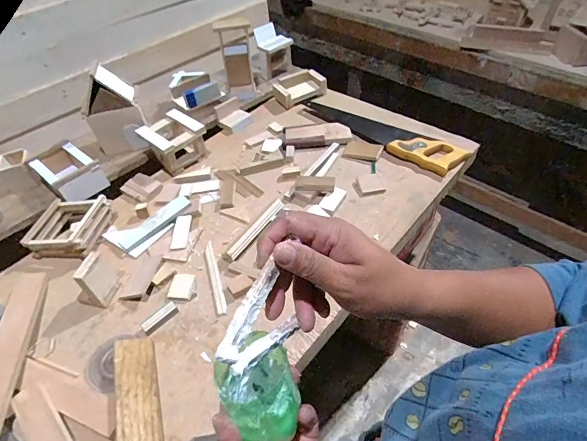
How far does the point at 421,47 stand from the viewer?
1484 mm

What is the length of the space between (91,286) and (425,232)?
0.810 metres

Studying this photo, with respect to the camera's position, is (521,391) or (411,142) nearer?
(521,391)

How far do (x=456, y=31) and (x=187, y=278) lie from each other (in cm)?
147.4

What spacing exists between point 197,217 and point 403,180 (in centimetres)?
43.1

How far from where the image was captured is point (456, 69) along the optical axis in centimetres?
143.7

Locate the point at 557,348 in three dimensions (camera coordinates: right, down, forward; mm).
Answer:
(179, 87, 254)

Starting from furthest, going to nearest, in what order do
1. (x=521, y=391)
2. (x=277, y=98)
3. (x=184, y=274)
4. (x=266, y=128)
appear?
(x=277, y=98) > (x=266, y=128) > (x=184, y=274) > (x=521, y=391)

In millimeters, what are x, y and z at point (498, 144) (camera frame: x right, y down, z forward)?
(807, -300, 1469)

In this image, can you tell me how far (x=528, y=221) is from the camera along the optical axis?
1.618 meters

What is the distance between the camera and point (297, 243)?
0.870 ft

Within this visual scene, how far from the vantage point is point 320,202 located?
73.9 cm

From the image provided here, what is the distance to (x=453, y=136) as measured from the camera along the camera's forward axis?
880 mm

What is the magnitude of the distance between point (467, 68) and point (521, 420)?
147.0cm

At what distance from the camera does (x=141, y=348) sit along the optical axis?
54.6 cm

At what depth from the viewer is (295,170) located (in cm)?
81.7

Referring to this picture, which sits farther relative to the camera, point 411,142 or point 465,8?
point 465,8

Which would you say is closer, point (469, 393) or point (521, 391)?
point (521, 391)

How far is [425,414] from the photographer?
0.313 m

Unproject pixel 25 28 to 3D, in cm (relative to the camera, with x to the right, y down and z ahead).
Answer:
(-57.2, -40.9, 79.6)

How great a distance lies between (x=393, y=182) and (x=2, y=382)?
717 mm

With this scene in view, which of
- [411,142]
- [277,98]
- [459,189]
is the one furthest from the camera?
[459,189]

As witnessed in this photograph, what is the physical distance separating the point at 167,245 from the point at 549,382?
1.990 feet
